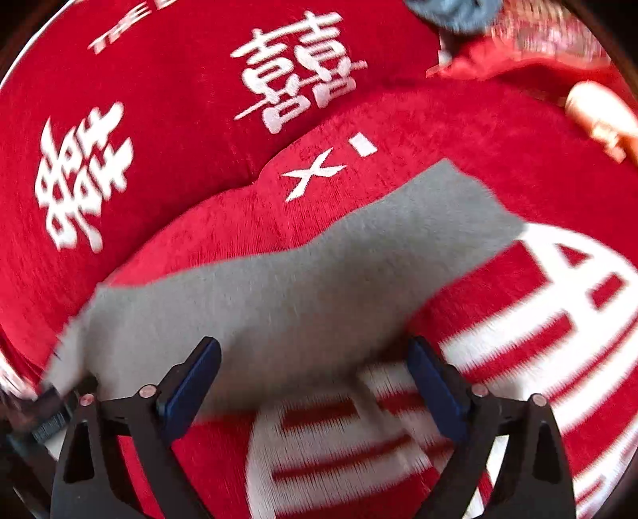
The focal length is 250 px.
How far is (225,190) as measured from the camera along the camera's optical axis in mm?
303

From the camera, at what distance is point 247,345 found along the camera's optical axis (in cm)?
13.3

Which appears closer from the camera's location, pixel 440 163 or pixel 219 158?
pixel 440 163

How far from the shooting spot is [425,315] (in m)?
0.109

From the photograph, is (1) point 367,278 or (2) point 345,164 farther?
(2) point 345,164

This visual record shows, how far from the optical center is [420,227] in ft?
0.420

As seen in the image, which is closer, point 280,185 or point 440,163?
point 440,163

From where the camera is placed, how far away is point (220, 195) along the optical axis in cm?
29.6

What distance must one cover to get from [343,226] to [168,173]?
0.758 ft

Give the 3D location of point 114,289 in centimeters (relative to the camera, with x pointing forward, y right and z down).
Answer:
(19.3, -20.6, 1.8)

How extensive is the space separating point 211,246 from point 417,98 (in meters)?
0.289

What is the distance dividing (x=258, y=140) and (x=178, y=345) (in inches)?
10.10

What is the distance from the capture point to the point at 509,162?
0.385 feet

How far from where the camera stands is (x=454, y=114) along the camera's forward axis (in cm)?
17.3

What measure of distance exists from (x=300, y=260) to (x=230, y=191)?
0.631 feet

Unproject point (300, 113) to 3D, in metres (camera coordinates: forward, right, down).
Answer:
(0.268, -0.016, -0.202)

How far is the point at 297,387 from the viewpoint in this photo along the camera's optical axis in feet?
0.378

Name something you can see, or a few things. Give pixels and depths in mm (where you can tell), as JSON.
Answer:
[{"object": "crumpled blue-grey cloth", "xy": [450, 12]}, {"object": "red embroidered pillow", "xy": [530, 43]}, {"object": "sleeve", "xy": [419, 236], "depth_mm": 127}]
